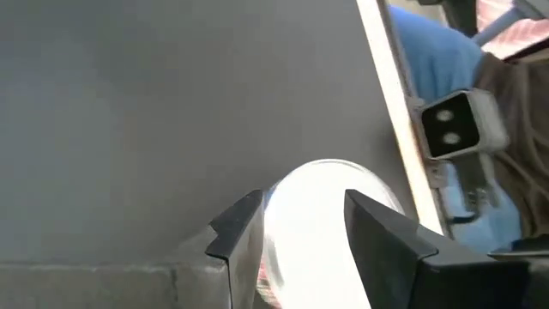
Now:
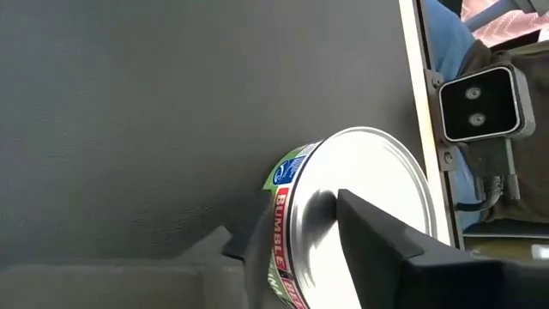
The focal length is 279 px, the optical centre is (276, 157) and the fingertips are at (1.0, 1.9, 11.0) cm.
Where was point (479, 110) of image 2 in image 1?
[450, 130]
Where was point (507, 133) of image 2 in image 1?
[477, 148]
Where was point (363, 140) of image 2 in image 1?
[328, 169]
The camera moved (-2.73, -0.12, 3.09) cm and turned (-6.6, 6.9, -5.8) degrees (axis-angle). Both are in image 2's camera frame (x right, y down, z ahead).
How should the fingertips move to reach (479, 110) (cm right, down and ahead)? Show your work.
In image 1: (450, 130)
Lens distortion: small
With the camera's turn undone = (450, 130) rotated by (6.6, -6.9, 5.8) degrees = (412, 115)
Shift in x = 412 - 479 = -67 px
Pixels from centre = 412 - 276 = 136 px
Depth = (focal length * move right - pixels from centre * move ahead) / shift = (279 * (-2.73) - 136 * 3.09) / (-67) = (-761.67 - 420.24) / (-67) = -1181.91 / (-67) = 17.6 cm
Right of the camera = (x - centre x) * depth / focal length = (479 - 276) * 17.6 / 279 = 12.8 cm
Down from the camera = (y - centre y) * depth / focal length = (110 - 157) * 17.6 / 279 = -3.0 cm
Offset = (right, down, depth) - fingertips = (12.8, -3.0, 17.6) - (1.0, 1.9, 11.0) = (11.8, -4.9, 6.6) cm
Would closing now pinch that exact spot? no
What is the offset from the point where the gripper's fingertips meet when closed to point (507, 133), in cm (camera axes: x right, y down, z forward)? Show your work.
In image 1: (477, 148)
Lens distortion: small
With the camera's turn undone = (477, 148) rotated by (6.6, -6.9, 5.8) degrees = (432, 135)
Shift in x = 432 - 507 = -75 px
Pixels from centre = 432 - 276 = 156 px
Depth = (focal length * move right - pixels from centre * move ahead) / shift = (279 * (-2.73) - 156 * 3.09) / (-75) = (-761.67 - 482.04) / (-75) = -1243.71 / (-75) = 16.6 cm
Right of the camera = (x - centre x) * depth / focal length = (507 - 276) * 16.6 / 279 = 13.7 cm
Down from the camera = (y - centre y) * depth / focal length = (133 - 157) * 16.6 / 279 = -1.4 cm
Offset = (right, down, depth) - fingertips = (13.7, -1.4, 16.6) - (1.0, 1.9, 11.0) = (12.7, -3.3, 5.6) cm
Would closing now pinch that exact spot? no
